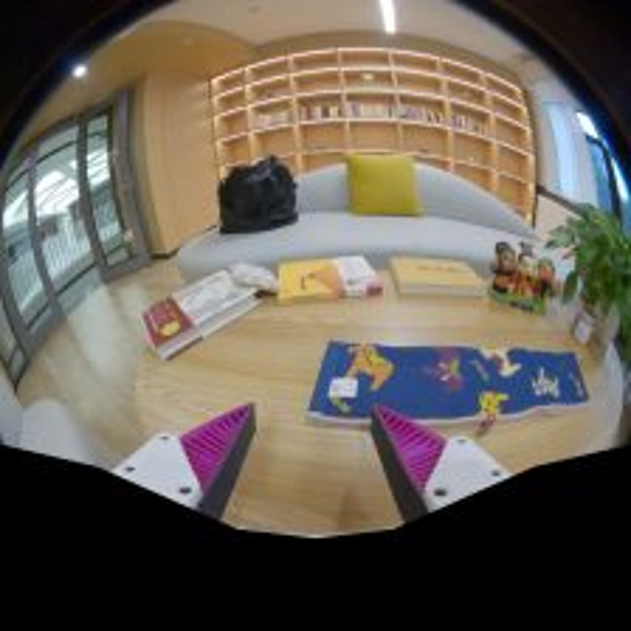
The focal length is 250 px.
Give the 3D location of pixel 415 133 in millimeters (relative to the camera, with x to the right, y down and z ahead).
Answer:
(1092, -1981, 1972)

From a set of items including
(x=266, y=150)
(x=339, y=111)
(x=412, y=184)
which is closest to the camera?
(x=412, y=184)

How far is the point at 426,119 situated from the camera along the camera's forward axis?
71.16 inches

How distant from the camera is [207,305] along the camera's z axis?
1.359 feet

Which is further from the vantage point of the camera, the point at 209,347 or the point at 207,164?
the point at 207,164

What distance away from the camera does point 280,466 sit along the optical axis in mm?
217

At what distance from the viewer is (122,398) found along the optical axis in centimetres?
81.0

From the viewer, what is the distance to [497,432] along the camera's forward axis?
207 millimetres

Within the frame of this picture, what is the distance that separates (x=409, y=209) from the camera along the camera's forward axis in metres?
1.169

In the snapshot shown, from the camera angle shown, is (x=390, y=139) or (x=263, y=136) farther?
(x=263, y=136)

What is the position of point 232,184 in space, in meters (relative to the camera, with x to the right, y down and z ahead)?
(-0.348, -0.543, 0.884)

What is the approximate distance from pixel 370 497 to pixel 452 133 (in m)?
2.958

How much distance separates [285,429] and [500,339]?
14.57 inches

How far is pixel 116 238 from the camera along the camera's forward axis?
195.7cm

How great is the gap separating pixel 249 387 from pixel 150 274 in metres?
2.166

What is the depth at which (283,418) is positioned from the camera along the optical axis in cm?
26.7

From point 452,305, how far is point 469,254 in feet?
1.816

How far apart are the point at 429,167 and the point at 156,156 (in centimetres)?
227.7

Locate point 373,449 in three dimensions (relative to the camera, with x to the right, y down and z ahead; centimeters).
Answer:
(6.0, 14.2, 22.7)

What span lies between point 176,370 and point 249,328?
0.475ft

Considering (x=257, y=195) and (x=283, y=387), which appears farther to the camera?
(x=257, y=195)

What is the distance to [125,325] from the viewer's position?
126.2cm

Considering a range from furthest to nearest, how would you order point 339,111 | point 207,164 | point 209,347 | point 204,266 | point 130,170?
1. point 207,164
2. point 339,111
3. point 130,170
4. point 204,266
5. point 209,347
